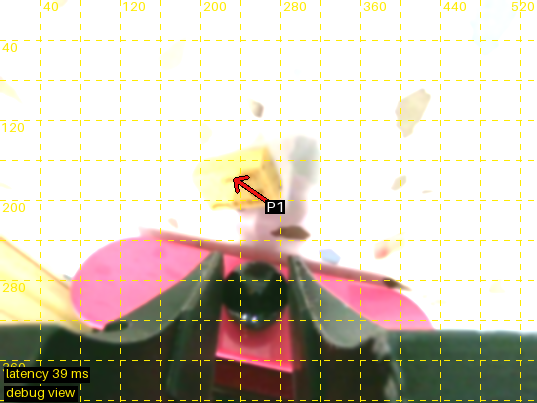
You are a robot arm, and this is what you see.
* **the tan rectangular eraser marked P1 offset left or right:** Left: 0.3 inches.
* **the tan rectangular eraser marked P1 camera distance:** 5.0 inches.
